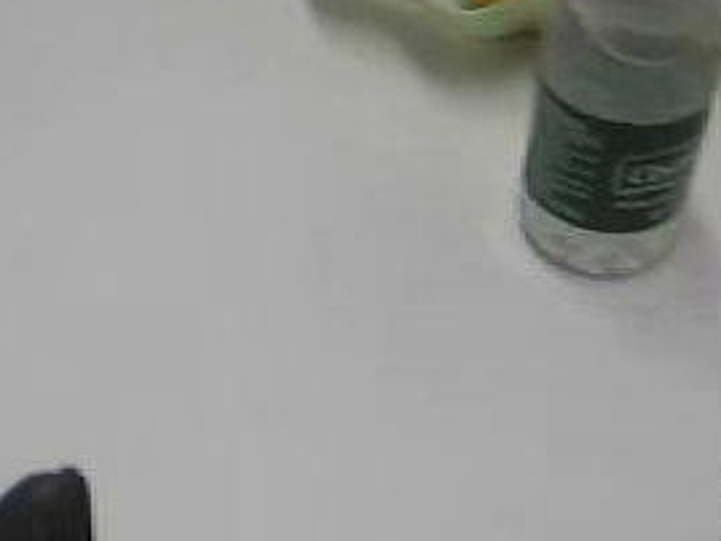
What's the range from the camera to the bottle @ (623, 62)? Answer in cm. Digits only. 39.3
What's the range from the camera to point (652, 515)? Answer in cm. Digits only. 40.3
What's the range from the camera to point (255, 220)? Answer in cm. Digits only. 47.5
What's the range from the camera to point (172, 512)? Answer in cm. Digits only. 39.6
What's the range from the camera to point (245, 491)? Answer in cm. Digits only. 40.2
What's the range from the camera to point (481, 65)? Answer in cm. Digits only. 53.8
